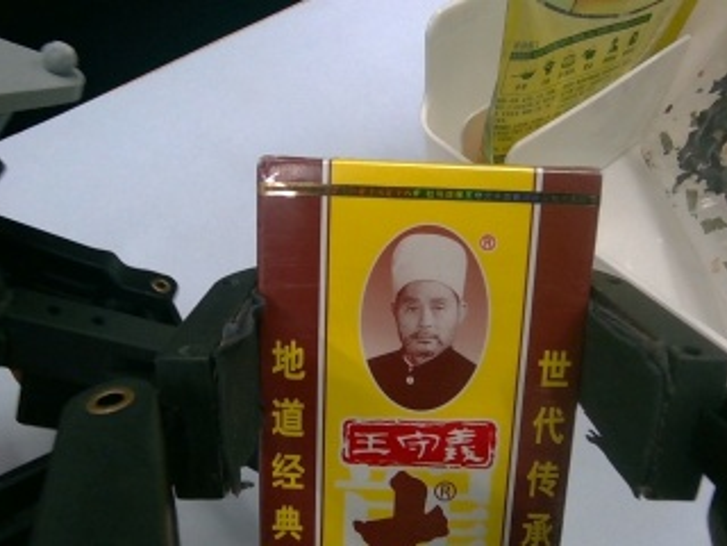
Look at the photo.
Find the depth of the yellow-and-maroon box seen at [425, 376].
A) 0.043 m
B) 0.086 m
C) 0.011 m
D) 0.022 m
B) 0.086 m

Compute the norm of the vector from the yellow-and-maroon box seen at [425, 376] to the spot at [60, 383].
A) 0.096 m
B) 0.027 m
C) 0.050 m
D) 0.182 m
A) 0.096 m

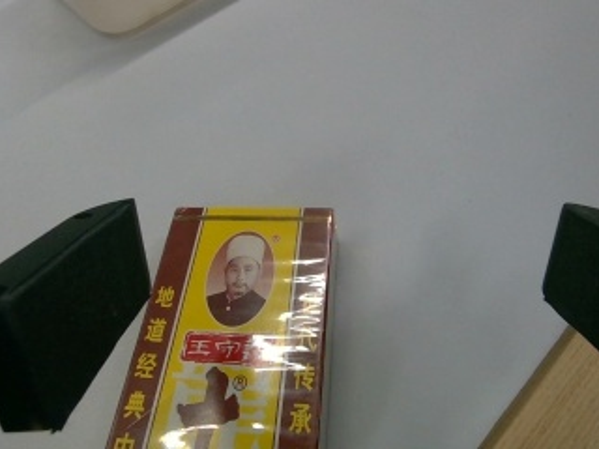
Find the depth of the box seen at [231, 345].
A) 0.257 m
B) 0.122 m
C) 0.544 m
B) 0.122 m

Compute the norm of the vector from the box seen at [231, 345] to the spot at [367, 47].
A) 0.261 m
B) 0.564 m
C) 0.178 m
D) 0.384 m
C) 0.178 m

